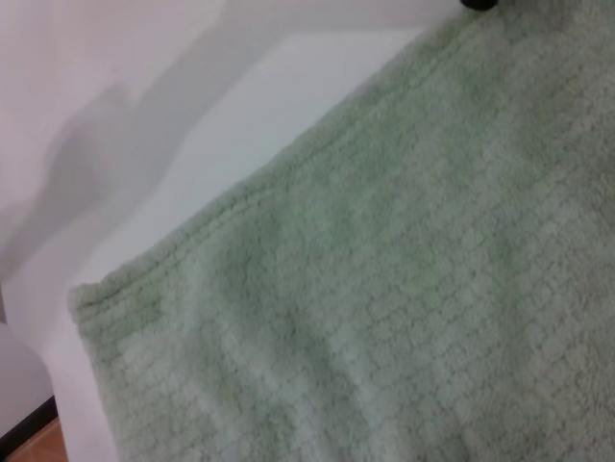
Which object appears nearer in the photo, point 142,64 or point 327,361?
point 327,361

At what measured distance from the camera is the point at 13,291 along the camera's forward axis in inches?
14.59

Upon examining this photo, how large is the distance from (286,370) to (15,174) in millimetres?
287

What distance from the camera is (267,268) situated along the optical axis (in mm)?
270

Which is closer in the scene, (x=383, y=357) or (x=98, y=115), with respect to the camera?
(x=383, y=357)

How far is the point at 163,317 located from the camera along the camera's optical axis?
284 mm

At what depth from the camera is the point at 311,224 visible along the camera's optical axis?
0.271m

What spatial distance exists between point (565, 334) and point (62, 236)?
29.7 centimetres

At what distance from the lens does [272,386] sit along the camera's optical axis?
0.248 metres

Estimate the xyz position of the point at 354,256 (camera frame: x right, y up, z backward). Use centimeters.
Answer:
(1.8, -1.1, -25.6)

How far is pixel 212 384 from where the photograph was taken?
0.260 meters

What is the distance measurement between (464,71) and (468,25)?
2.6cm

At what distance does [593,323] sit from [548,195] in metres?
0.053

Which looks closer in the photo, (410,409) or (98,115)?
(410,409)

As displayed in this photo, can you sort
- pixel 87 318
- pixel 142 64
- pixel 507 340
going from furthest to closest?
pixel 142 64 → pixel 87 318 → pixel 507 340

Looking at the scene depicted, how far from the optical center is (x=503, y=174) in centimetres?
24.0

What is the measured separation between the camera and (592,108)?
0.235 metres

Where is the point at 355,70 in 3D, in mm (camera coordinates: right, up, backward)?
(22, 85, -307)

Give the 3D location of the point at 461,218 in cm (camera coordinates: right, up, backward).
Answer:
(6.1, 0.6, -24.1)

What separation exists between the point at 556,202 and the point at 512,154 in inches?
1.13

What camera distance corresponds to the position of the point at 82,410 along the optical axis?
0.303 meters

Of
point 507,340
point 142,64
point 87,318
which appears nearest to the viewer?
point 507,340

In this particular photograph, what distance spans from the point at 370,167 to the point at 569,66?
0.093 meters
